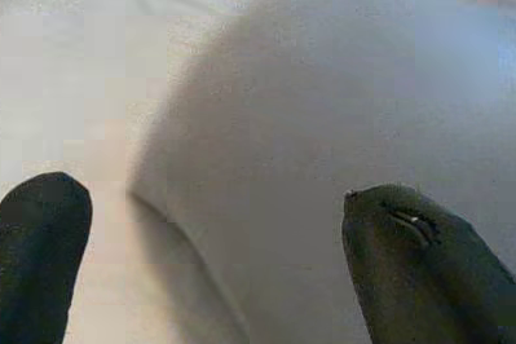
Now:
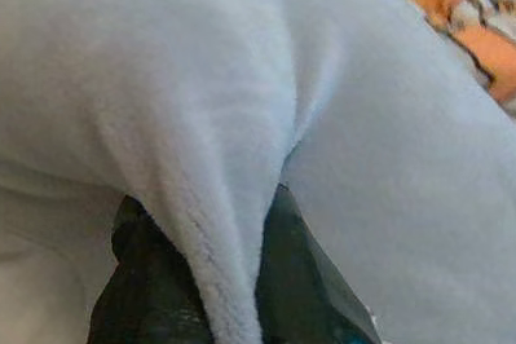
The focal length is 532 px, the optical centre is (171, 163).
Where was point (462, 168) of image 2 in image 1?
out of view
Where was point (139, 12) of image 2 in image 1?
out of view
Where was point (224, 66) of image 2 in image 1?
out of view
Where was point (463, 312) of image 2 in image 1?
out of view
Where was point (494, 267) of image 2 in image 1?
out of view
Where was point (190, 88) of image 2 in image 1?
out of view
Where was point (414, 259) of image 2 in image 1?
out of view
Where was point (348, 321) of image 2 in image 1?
on the gripper
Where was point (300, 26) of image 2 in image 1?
out of view
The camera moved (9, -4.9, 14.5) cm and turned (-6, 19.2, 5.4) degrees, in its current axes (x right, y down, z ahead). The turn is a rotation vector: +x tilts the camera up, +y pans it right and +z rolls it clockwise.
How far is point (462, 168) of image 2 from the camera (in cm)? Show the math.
In image 1: out of view, so can't triangulate
Depth by eye ~ 11.5 cm
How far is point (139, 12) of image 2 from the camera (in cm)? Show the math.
In image 1: out of view, so can't triangulate
Depth by eye ~ 8.4 cm
